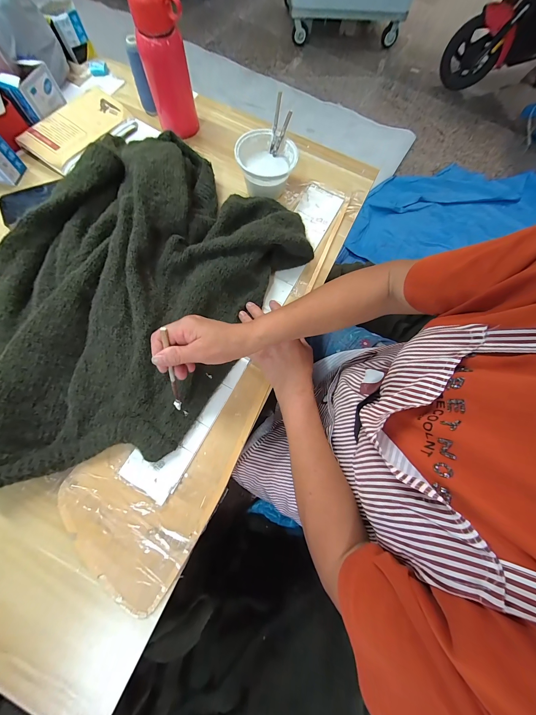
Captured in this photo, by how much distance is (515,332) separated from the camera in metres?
0.201

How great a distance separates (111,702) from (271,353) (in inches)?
17.83

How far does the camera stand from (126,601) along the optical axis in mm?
337

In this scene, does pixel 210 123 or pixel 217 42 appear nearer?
pixel 210 123

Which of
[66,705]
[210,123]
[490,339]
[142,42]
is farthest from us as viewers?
[210,123]

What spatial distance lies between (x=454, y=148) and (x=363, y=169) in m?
1.686

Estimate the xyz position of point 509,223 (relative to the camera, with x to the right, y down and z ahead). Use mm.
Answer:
(1375, -765, 1466)

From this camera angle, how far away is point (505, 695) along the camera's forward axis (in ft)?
0.435

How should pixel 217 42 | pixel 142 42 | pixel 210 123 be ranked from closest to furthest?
1. pixel 142 42
2. pixel 210 123
3. pixel 217 42

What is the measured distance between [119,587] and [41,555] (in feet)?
0.364

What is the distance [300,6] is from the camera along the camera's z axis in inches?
64.02

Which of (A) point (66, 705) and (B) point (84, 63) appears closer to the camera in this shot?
(A) point (66, 705)

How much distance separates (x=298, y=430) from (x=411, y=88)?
2.609 metres

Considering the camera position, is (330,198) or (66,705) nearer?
(66,705)

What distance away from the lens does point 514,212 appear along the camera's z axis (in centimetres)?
147.7

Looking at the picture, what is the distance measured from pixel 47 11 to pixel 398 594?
1137mm

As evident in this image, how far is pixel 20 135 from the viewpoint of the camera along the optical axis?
503 millimetres

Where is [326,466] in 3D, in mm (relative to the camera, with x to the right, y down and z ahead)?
(78, 144, 352)

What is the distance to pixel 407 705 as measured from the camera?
190 millimetres

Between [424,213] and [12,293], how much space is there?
69.77 inches

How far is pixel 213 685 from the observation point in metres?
0.595

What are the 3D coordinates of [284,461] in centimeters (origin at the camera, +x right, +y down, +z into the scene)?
(3.0, 18.8, 48.2)

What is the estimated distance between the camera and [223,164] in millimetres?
537
